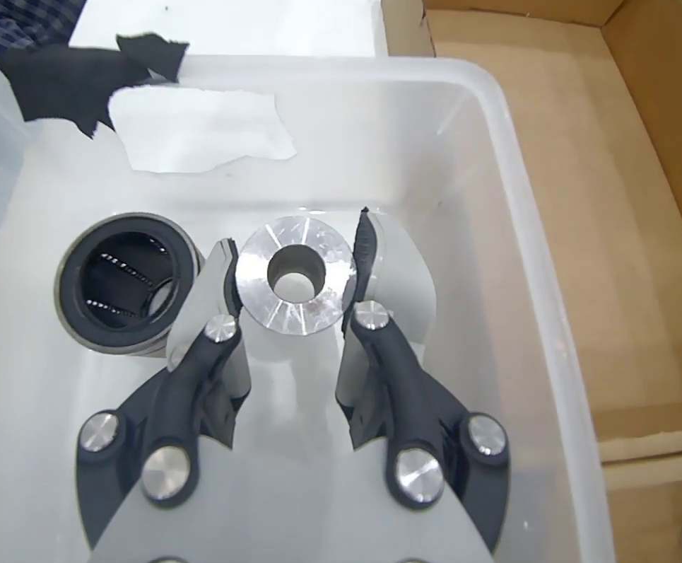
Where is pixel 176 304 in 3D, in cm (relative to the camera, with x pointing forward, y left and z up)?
(11.1, 5.7, -0.8)

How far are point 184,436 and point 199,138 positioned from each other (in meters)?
0.120

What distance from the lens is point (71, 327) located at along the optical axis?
10.4cm

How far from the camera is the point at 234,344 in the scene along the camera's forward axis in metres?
0.085

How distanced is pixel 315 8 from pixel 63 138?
22.7cm

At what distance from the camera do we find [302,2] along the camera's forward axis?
9.73 inches

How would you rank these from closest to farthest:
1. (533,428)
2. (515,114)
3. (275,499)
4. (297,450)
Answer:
(275,499), (533,428), (297,450), (515,114)

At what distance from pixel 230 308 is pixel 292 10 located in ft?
0.883

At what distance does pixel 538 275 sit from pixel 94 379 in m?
0.201

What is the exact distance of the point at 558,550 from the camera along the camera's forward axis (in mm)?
96

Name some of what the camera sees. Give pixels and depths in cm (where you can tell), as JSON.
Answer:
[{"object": "silver metal ring", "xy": [297, 317]}, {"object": "black linear bearing", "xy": [124, 286], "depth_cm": 13.9}, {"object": "black scrap", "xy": [73, 84], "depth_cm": 10.0}, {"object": "white label", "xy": [199, 128], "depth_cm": 12.9}]

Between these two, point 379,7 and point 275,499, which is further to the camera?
point 379,7

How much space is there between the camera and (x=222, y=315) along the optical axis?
0.089m

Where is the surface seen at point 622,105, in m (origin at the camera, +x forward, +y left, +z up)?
(0.261, -0.225, 0.138)

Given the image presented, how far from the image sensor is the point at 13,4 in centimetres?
31.1

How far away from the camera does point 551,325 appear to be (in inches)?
3.96

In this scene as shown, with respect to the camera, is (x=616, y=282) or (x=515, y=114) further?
(x=515, y=114)

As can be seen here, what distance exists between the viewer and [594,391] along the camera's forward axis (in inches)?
7.96
